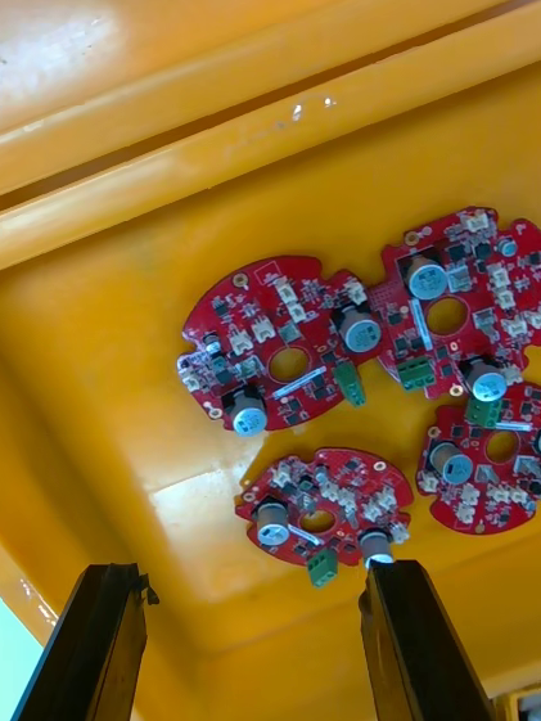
How far off is the point at x=265, y=61 from whoever took this picture, in mm? Roughly is fine. Answer in JSON.
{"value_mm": 132}
Does the boards at x=350, y=382 fall at a range of less than 450 mm from the camera? Answer in JSON.
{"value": true}
The point at x=107, y=330 — depth, in mm? Roughly is fine. Answer in JSON.
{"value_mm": 223}
